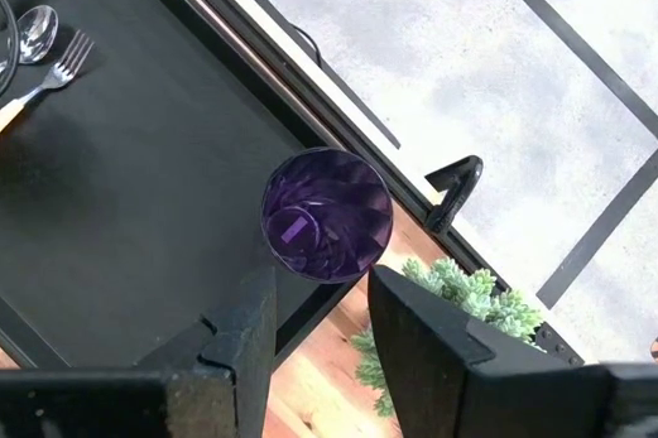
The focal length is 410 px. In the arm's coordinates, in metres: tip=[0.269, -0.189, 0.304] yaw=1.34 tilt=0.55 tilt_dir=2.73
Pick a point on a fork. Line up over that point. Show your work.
Fork: pixel (53, 76)
Going straight down, the gripper lands at: (265, 284)
Offset right in the picture ~ -0.221 m
Offset up in the picture ~ 0.207 m
Picture right, in the arm's axes = (cos(yaw), sin(yaw)) = (cos(1.34), sin(1.34)) = (0.229, 0.973)
Picture up, in the arm's axes = (-sin(yaw), cos(yaw)) = (-0.973, 0.229)
Move = offset right * picture right + offset up * picture up = -0.221 * (0.229, 0.973) + 0.207 * (-0.973, 0.229) = (-0.252, -0.168) m
New position = tip + move = (0.269, -0.189) + (-0.252, -0.168) = (0.017, -0.357) m
Distance to move = sqrt((-0.252)**2 + (-0.168)**2) = 0.303 m
Already lined up (within 0.02 m)? 0.303 >= 0.02, so no
